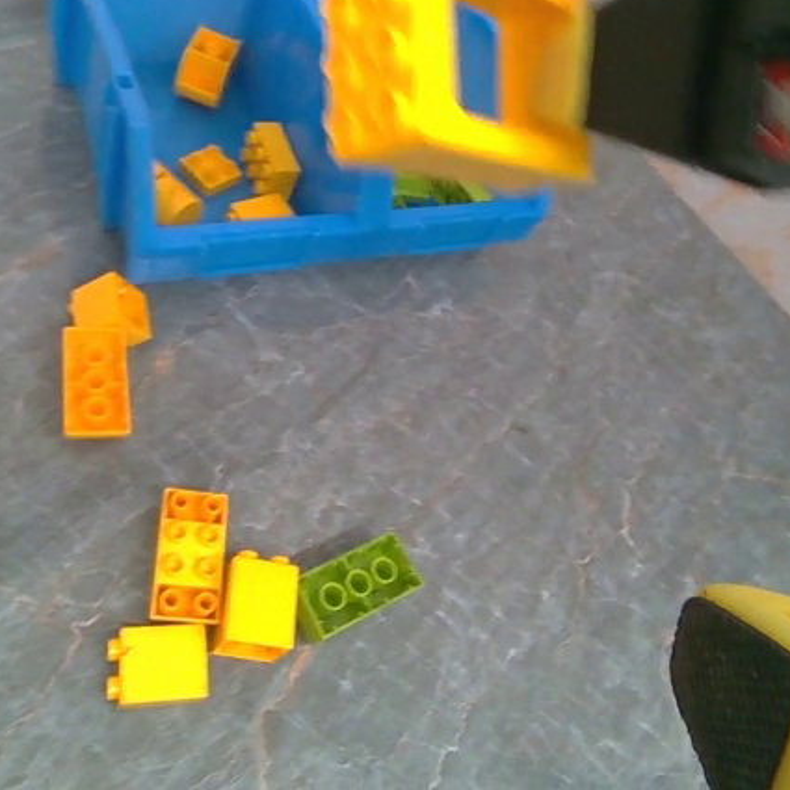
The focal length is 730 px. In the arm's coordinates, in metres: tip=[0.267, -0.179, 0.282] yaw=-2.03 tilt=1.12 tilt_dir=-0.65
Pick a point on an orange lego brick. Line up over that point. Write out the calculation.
Orange lego brick: pixel (93, 372)
Spot straight below the gripper: below the image
Offset right in the image ≈ -0.035 m
Offset up in the image ≈ 0.188 m
Image right, in the arm's axes = (cos(yaw), sin(yaw)) = (cos(-2.03), sin(-2.03)) = (-0.443, -0.896)
Image up, in the arm's axes = (-sin(yaw), cos(yaw)) = (0.896, -0.443)
Move = offset right × image right + offset up × image up = -0.035 × (-0.443, -0.896) + 0.188 × (0.896, -0.443) = (0.184, -0.052) m
New position = tip + move = (0.267, -0.179) + (0.184, -0.052) = (0.451, -0.231) m
Length of the move = √(0.184² + (-0.052)²) = 0.191 m
Lined up before moving (within 0.02 m)? 0.191 ≥ 0.02, so no
